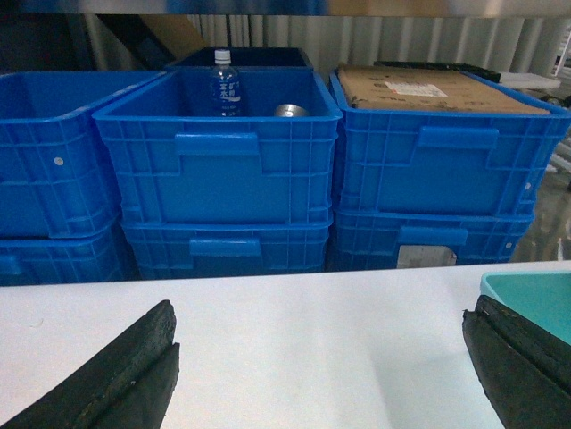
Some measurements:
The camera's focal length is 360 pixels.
Q1. Between the point at (498, 343) and the point at (328, 158), which is nearer the lens?
A1. That's the point at (498, 343).

Q2. How far from the camera would you say the point at (127, 44) is? In centimetres, please.
A2. Roughly 112.8cm.

Q3. Tell me if the point at (283, 315) is nearer to the camera than 90cm.
A3. Yes

Q4. the depth at the point at (507, 112)? In centimetres, please.
A4. Somewhere near 53.3cm.

Q5. Would you say the point at (446, 187) is behind the point at (145, 119), depth-wise, from the camera's view?
A5. Yes

Q6. distance from the point at (283, 315) to the point at (145, 119)? In centimetres, please.
A6. 29.4cm

